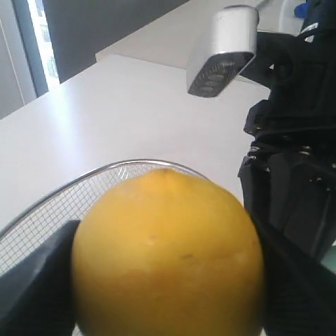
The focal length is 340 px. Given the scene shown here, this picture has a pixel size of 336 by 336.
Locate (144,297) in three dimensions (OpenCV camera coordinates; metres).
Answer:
(-0.006, 0.030, 0.081)

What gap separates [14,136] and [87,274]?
22.73 inches

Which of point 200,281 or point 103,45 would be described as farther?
point 103,45

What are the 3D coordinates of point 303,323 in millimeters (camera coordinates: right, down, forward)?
(29, 33, 76)

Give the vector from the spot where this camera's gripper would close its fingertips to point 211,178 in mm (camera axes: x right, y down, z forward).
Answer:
(62, -12, 371)

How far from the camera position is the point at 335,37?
200 mm

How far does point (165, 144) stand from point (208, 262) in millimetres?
481

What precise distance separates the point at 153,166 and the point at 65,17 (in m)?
0.71

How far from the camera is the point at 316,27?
207mm

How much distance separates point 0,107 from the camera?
0.88m

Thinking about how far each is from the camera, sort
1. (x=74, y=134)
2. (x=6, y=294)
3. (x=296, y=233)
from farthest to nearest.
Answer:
(x=74, y=134) > (x=296, y=233) > (x=6, y=294)

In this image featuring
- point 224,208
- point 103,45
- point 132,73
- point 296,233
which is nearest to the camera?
point 224,208

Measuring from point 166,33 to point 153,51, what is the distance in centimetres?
14.9

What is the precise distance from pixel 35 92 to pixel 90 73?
25.1 cm

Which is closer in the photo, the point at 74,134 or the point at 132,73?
the point at 74,134

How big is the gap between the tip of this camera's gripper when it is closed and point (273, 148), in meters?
0.12

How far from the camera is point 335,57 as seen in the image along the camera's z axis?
19.5 cm

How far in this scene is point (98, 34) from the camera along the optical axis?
103.3cm

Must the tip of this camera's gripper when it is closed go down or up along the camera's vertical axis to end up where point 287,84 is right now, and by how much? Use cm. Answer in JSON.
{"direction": "up", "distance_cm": 7.6}

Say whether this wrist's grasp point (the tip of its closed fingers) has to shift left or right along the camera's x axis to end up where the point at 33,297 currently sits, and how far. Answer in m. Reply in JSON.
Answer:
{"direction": "left", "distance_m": 0.028}

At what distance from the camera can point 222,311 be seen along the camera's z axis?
8.5 centimetres

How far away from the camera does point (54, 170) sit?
52.3 centimetres

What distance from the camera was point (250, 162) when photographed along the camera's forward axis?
228 millimetres

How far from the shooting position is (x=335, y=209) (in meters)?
0.18

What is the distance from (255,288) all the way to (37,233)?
0.31m

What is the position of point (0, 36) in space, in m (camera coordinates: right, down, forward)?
(-0.401, -0.317, 0.818)

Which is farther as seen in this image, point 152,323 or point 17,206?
point 17,206
